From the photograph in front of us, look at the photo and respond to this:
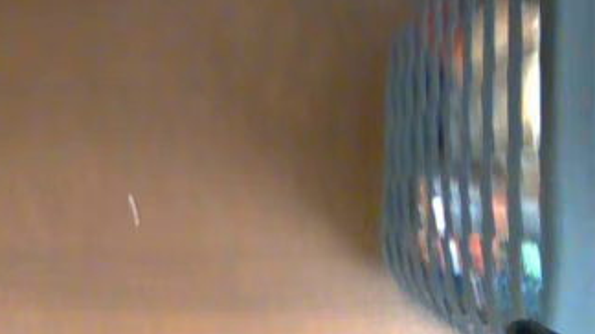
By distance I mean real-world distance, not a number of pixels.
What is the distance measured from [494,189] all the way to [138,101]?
0.27 meters

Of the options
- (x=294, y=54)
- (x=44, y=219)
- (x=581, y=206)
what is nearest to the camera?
(x=581, y=206)

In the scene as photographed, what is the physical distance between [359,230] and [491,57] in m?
0.22

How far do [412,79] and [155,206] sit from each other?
0.20 m

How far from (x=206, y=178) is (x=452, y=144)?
0.19m

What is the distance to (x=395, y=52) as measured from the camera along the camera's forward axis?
478 mm

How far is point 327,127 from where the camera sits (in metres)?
0.48

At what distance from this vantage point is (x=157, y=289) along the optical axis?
43.7cm

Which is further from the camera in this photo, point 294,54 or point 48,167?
point 294,54

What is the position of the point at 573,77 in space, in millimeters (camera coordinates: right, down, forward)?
(85, -28, 205)

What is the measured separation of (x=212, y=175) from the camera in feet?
1.49

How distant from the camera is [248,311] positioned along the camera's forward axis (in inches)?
17.74

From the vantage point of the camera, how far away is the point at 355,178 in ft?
1.57

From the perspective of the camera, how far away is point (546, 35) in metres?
0.21

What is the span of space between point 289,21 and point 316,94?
0.06 meters

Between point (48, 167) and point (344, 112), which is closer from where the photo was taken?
point (48, 167)

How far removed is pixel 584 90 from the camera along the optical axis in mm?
205

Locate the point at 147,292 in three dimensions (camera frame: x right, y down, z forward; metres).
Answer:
(-0.112, 0.094, 0.435)

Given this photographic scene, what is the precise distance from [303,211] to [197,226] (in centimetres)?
8.2

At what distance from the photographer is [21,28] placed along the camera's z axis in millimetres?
432

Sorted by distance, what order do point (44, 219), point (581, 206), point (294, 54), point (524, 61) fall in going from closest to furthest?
point (581, 206) < point (524, 61) < point (44, 219) < point (294, 54)

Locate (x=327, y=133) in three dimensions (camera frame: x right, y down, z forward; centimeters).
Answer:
(2.1, -2.7, 47.7)
